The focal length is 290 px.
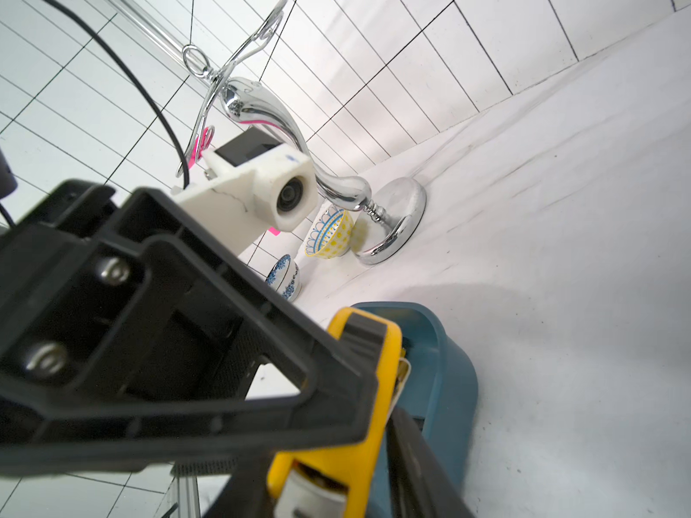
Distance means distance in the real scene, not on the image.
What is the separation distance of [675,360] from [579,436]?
64mm

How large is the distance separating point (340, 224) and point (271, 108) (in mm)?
204

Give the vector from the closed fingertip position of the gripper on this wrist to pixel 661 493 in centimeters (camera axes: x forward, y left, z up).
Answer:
(5.0, -15.5, -5.5)

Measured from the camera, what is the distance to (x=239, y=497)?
0.197 ft

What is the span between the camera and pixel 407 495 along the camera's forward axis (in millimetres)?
76

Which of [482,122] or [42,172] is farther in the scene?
[42,172]

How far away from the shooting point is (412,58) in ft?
1.47

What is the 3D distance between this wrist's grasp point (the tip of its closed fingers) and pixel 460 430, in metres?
0.16

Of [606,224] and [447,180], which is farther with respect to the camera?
[447,180]

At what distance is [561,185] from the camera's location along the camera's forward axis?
0.27 m

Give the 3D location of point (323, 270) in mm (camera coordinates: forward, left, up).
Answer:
(601, 47, -21)

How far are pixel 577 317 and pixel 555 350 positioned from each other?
2.7 centimetres

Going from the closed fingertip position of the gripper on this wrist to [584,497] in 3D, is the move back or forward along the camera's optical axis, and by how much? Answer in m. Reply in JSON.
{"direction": "forward", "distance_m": 0.068}

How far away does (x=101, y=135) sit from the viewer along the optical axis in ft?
2.03

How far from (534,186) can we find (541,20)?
19.5 centimetres

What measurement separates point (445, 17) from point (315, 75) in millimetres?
265

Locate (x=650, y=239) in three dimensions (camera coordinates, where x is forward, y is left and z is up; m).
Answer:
(0.200, -0.205, 0.012)

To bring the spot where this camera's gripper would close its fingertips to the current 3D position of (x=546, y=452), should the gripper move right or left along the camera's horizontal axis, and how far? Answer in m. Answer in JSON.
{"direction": "right", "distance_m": 0.127}

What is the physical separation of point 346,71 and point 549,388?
0.53m

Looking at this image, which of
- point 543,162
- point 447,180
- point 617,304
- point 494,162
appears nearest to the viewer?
point 617,304

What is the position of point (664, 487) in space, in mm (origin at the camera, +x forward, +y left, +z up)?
(145, -155, -104)

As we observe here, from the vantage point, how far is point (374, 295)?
1.368 feet

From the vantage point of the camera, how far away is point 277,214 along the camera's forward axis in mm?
101

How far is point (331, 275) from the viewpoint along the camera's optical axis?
55.7cm

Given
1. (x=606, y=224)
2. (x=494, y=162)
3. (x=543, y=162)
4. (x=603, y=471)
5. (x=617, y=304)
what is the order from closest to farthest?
(x=603, y=471), (x=617, y=304), (x=606, y=224), (x=543, y=162), (x=494, y=162)

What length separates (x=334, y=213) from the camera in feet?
1.83

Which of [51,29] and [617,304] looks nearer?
[617,304]
